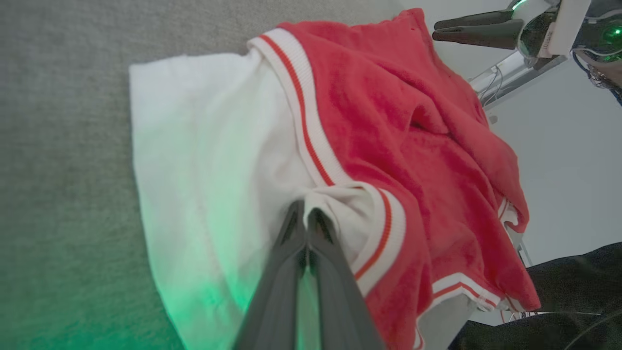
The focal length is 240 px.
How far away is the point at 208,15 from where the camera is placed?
0.416ft

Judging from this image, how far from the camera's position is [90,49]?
8.8 cm

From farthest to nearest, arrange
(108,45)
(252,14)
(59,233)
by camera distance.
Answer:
(252,14) > (108,45) > (59,233)

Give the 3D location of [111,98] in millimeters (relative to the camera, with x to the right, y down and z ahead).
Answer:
(-75, -26, 87)

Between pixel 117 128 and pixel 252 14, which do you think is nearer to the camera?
pixel 117 128

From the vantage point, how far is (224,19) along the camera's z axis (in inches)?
5.21

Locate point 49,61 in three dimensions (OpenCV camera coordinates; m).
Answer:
(-0.094, -0.039, 0.080)

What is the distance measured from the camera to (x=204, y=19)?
0.125m

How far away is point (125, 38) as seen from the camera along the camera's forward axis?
0.320ft

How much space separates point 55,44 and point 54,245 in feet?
0.241

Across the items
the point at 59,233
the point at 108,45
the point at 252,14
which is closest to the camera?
the point at 59,233

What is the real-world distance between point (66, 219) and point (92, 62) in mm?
60

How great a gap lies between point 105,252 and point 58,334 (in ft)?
0.082

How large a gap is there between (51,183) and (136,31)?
73 millimetres

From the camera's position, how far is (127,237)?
0.253 ft

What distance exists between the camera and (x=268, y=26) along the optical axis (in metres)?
0.150

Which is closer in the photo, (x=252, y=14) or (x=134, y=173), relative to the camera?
(x=134, y=173)

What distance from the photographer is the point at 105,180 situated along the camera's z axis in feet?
0.256

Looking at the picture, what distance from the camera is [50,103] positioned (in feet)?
0.248

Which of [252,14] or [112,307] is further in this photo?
[252,14]

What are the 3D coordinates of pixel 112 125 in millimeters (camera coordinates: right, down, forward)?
(-72, -16, 84)

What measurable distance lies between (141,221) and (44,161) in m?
0.034
